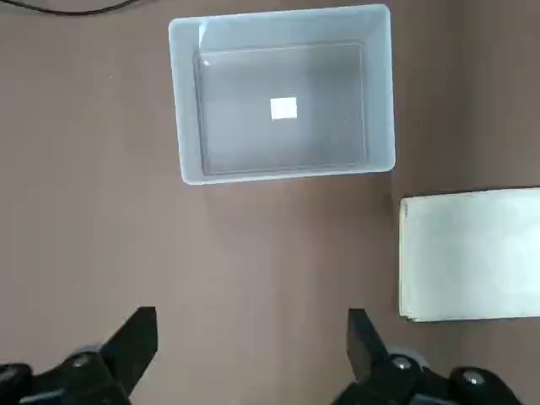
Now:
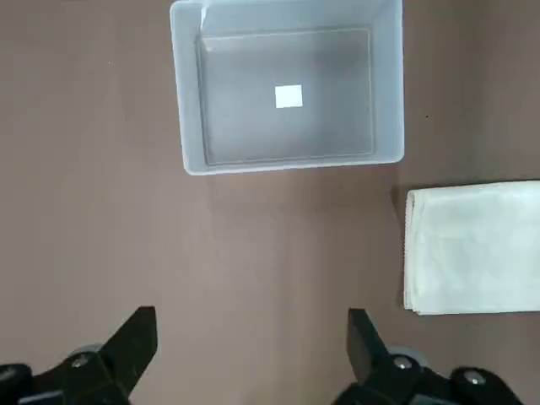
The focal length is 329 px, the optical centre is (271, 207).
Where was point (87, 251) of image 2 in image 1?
[87, 261]
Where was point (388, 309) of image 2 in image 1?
[385, 316]
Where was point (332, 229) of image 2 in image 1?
[328, 237]
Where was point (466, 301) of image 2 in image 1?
[462, 308]
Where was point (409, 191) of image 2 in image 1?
[402, 200]
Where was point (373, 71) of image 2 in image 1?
[365, 83]
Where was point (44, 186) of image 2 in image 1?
[46, 196]
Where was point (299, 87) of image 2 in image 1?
[294, 99]
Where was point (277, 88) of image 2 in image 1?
[272, 100]
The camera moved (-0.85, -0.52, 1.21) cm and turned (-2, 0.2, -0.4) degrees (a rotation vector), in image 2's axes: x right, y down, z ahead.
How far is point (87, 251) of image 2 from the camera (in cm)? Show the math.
Match in image 1: (87, 261)
Lens distortion: small
With the camera's turn undone = (87, 261) rotated by (2, -0.2, 0.4) degrees = (86, 248)
Parallax in y = 248 − 251 = -3 px, too small to triangulate
Estimated depth ≈ 59.5 cm
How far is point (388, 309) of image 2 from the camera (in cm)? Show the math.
Match in image 1: (385, 316)
Lens distortion: small
With the camera's turn undone = (385, 316) rotated by (2, -0.2, 0.4) degrees = (382, 304)
Parallax in x = 382 − 388 = -6 px, too small to triangulate
Estimated depth ≈ 60.9 cm
